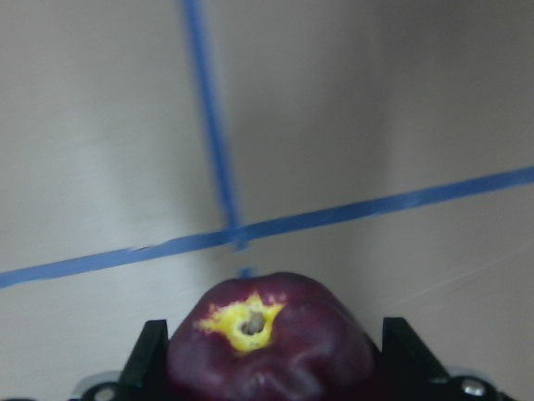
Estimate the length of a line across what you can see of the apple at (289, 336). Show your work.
Physical size ≈ 6.6 cm
Edge pixels: (172, 336), (367, 336)
Size in pixels = 367 - 172 = 195 px
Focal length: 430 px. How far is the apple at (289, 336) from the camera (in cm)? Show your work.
Distance from the camera = focal length × physical size / size in pixels = 430 × 6.6 / 195 = 14.6 cm
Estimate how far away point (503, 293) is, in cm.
26.8
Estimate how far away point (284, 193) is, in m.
0.253
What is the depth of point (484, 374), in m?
0.278
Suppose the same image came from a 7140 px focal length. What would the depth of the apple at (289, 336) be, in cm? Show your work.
Distance from the camera = focal length × physical size / size in pixels = 7140 × 6.6 / 195 = 241.7 cm
